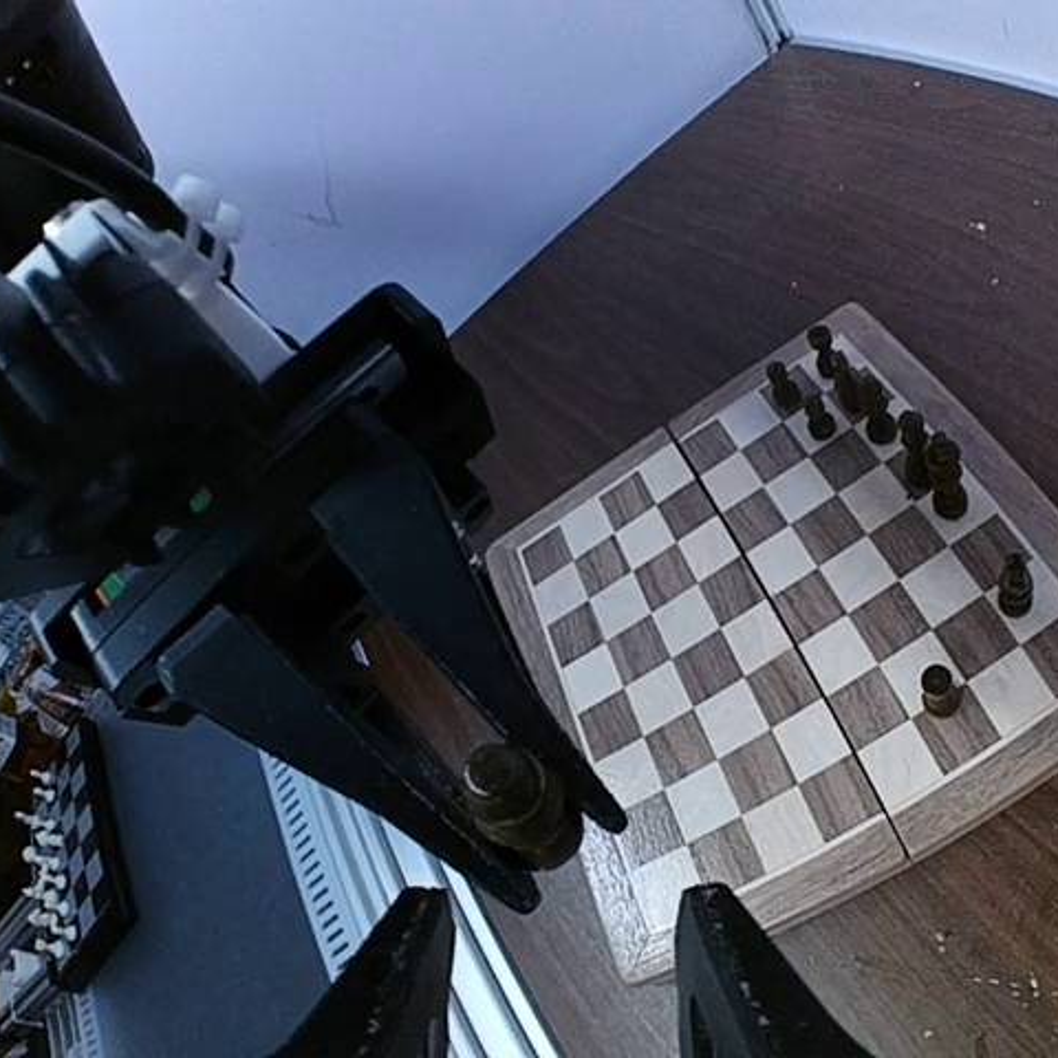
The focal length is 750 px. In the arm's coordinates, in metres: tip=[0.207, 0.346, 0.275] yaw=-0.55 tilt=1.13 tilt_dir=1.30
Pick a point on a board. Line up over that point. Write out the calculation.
Board: at (732, 605)
Going straight down, the gripper lands at: (873, 949)
Error right in the image ≈ -0.036 m
Error up in the image ≈ 0.177 m
Image right, in the arm's axes = (cos(yaw), sin(yaw)) = (cos(-0.55), sin(-0.55)) = (0.853, -0.523)
Image up, in the arm's axes = (-sin(yaw), cos(yaw)) = (0.523, 0.853)
Move = error right × image right + error up × image up = -0.036 × (0.853, -0.523) + 0.177 × (0.523, 0.853) = (0.062, 0.170) m
Target = tip + move = (0.207, 0.346) + (0.062, 0.170) = (0.269, 0.516) m
Length of the move = √(0.062² + 0.170²) = 0.181 m
Lined up before moving (within 0.02 m)? 0.181 ≥ 0.02, so no
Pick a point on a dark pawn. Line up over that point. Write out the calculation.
Dark pawn: at (1017, 585)
Going straight down, the gripper lands at: (873, 949)
Error right in the image ≈ 0.098 m
Error up in the image ≈ 0.126 m
Image right, in the arm's axes = (cos(yaw), sin(yaw)) = (cos(-0.55), sin(-0.55)) = (0.853, -0.523)
Image up, in the arm's axes = (-sin(yaw), cos(yaw)) = (0.523, 0.853)
Move = error right × image right + error up × image up = 0.098 × (0.853, -0.523) + 0.126 × (0.523, 0.853) = (0.149, 0.056) m
Target = tip + move = (0.207, 0.346) + (0.149, 0.056) = (0.356, 0.402) m
Length of the move = √(0.149² + 0.056²) = 0.159 m
Lined up before moving (within 0.02 m)? 0.159 ≥ 0.02, so no
